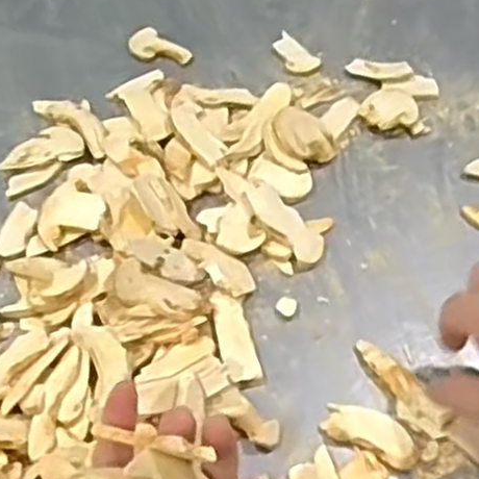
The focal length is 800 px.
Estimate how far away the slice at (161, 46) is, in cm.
62.8
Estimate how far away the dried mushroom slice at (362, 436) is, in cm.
41.7
